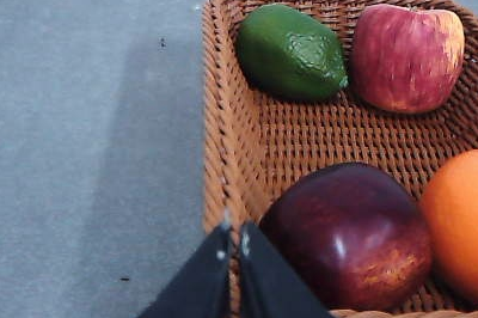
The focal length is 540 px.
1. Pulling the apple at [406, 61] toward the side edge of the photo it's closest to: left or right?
right
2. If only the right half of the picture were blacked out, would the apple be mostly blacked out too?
yes
